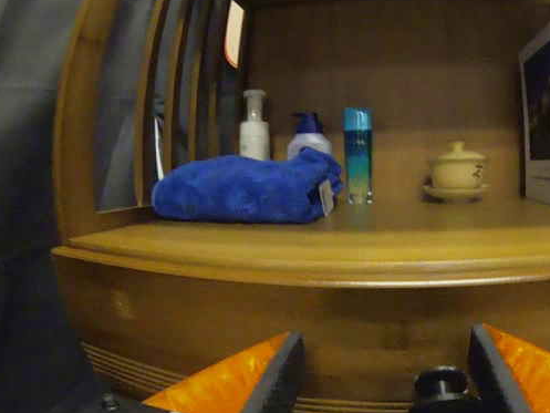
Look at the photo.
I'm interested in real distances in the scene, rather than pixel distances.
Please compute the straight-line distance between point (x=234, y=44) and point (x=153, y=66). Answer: 232 mm
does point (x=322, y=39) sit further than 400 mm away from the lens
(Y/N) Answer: Y
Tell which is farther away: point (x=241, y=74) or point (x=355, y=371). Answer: point (x=241, y=74)
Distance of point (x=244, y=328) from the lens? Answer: 194 mm
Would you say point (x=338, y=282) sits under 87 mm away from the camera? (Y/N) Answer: N
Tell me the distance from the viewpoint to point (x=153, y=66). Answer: 369 mm
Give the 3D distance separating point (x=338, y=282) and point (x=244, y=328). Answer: 65 mm
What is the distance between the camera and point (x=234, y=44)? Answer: 550 mm
